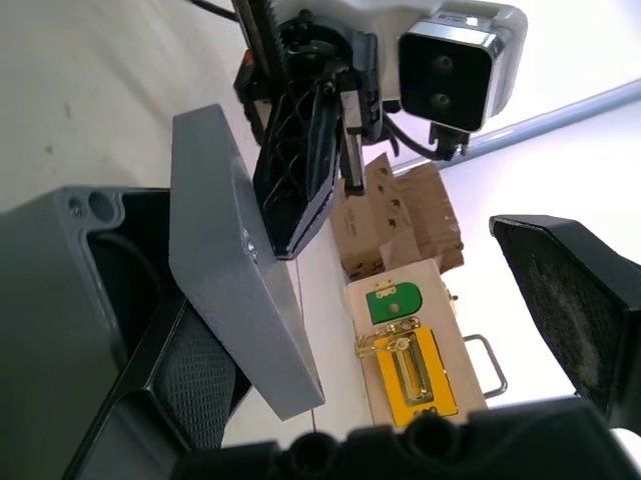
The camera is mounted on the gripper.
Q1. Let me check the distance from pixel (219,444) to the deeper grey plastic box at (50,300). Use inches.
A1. 1.7 inches

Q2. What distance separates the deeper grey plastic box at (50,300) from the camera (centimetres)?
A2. 7.5 centimetres

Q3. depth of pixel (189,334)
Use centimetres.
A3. 7.1 centimetres

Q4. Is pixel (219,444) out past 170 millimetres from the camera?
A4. No

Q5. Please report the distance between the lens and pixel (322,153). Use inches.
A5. 5.3 inches

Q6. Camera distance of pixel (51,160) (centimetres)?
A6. 9.9 centimetres

